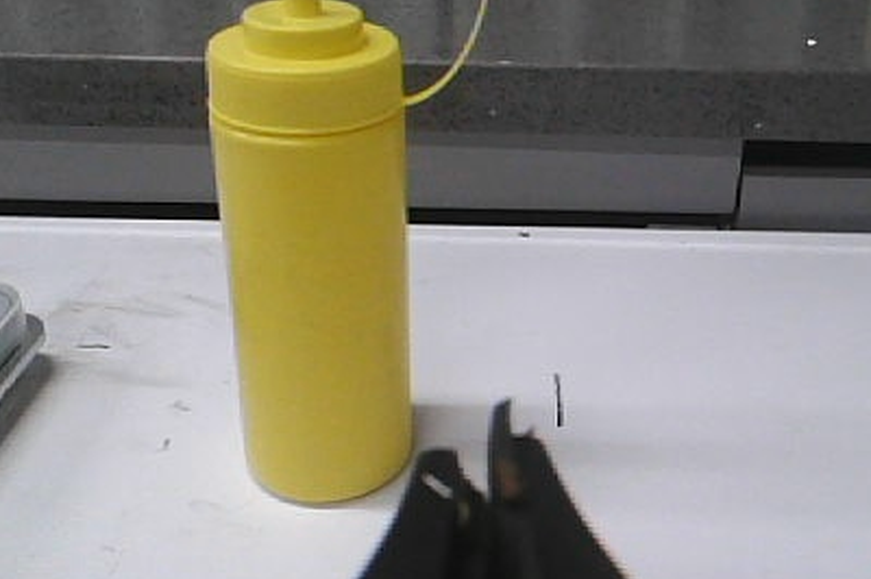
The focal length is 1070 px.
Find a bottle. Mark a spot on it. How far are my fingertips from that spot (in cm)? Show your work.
Where the fingertips would meet: at (491, 528), depth ≈ 11.7 cm
Bottle: at (308, 105), depth ≈ 32.0 cm
Ahead = object depth − fingertip depth = 32.0 − 11.7 = 20.3 cm
Right of the fingertips ≈ -5.0 cm
Down from the fingertips ≈ -7.0 cm
Straight-line distance = √(ahead² + right² + down²) = √(20.3² + (-5.0)² + (-7.0)²) = 22.0 cm
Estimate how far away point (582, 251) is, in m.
0.571
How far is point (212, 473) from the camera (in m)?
0.404
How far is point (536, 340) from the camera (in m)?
0.491
